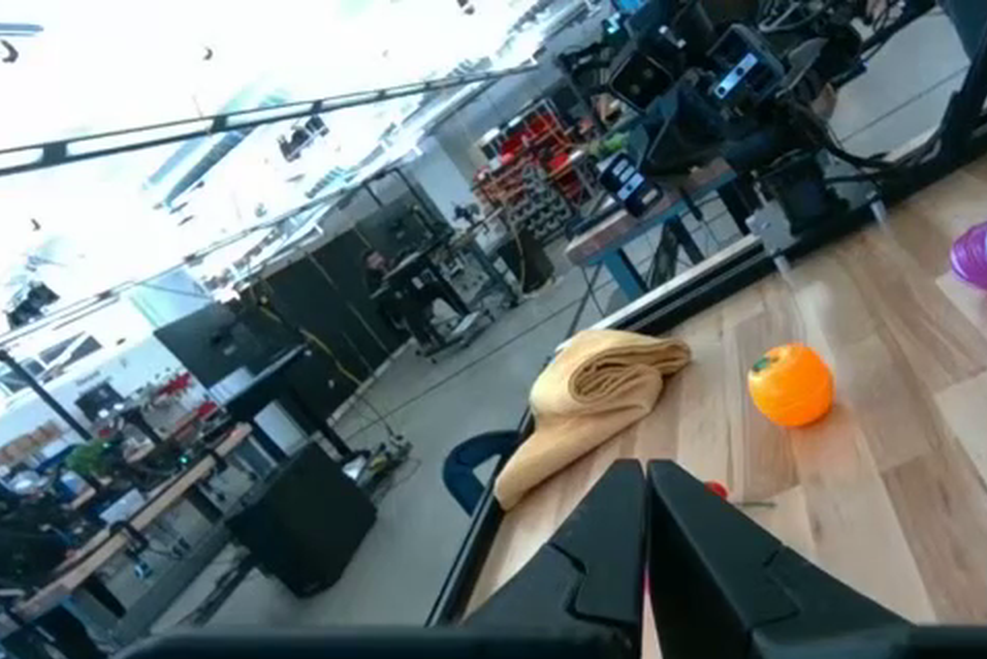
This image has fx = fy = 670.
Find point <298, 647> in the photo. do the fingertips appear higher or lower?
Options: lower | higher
higher
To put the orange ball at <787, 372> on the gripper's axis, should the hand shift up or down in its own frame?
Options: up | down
down
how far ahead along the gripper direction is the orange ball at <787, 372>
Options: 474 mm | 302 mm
302 mm
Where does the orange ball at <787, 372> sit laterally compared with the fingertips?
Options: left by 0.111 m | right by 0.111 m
right by 0.111 m
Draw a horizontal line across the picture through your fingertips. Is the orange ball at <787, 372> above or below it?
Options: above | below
above
